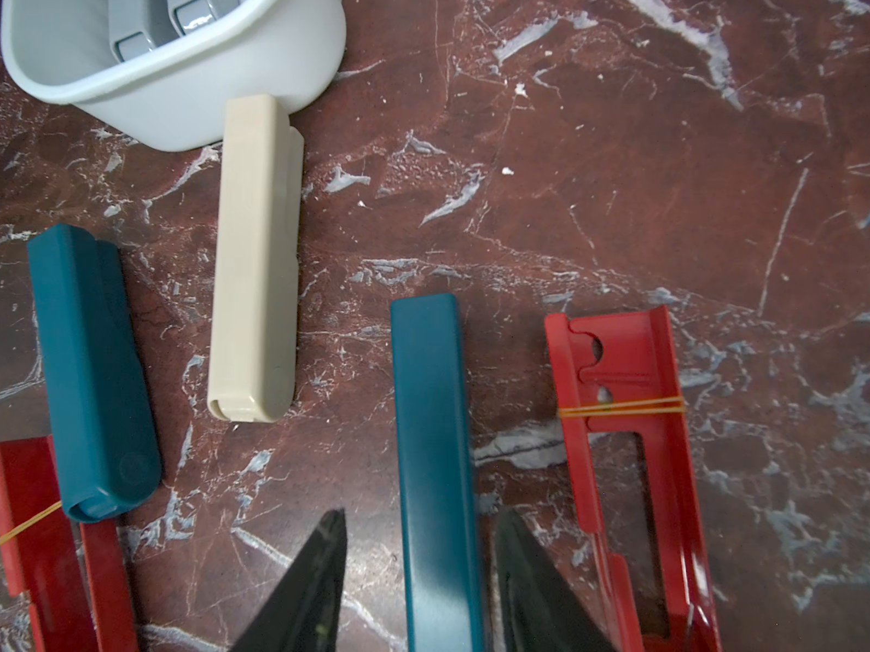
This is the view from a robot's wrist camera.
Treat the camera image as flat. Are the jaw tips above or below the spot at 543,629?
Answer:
In the camera image, the jaw tips are above the spot at 543,629.
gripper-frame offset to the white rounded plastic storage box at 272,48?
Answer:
Move 3 inches left, 5 inches up and 5 inches forward.
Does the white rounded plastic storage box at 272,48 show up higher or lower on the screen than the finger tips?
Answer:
The white rounded plastic storage box at 272,48 is higher in the photo.
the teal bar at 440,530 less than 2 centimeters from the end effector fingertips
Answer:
No.
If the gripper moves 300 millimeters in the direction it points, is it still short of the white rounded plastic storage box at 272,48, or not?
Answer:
No.
